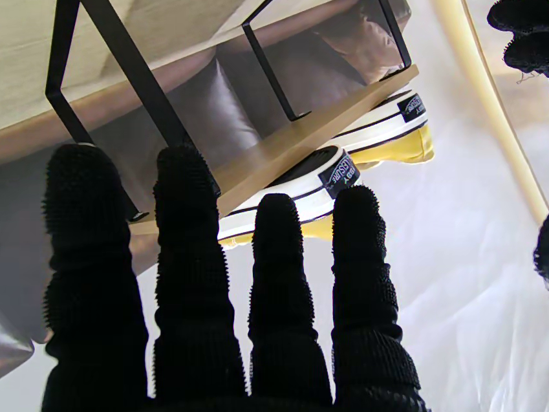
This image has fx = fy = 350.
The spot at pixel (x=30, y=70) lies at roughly 11.0in from the camera.
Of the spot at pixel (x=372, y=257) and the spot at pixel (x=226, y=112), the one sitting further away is the spot at pixel (x=226, y=112).
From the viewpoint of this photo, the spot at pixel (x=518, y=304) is 32.0in away.
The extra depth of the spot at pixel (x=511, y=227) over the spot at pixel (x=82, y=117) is 15.8in.
